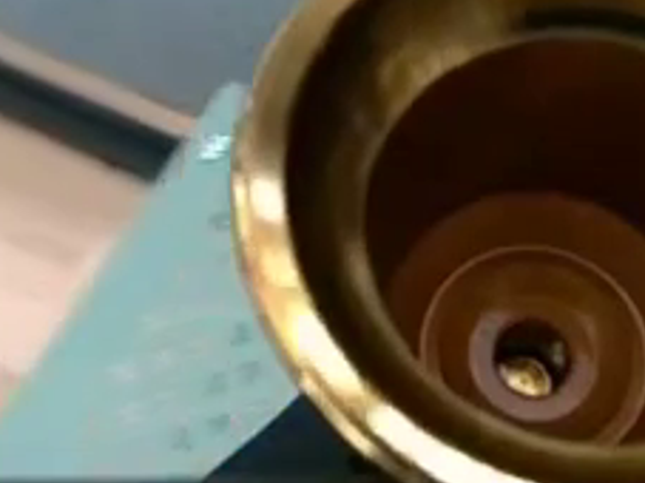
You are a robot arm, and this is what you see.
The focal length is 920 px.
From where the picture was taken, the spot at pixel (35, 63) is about 0.447 m away.
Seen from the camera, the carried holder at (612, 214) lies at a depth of 0.090 m.
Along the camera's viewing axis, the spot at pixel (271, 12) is 1.478 m out.
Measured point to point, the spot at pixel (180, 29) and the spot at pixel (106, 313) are 1.283 m apart.
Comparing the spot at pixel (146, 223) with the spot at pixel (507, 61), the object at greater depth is the spot at pixel (146, 223).
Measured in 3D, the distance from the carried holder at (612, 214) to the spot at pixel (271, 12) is 1.440 m.
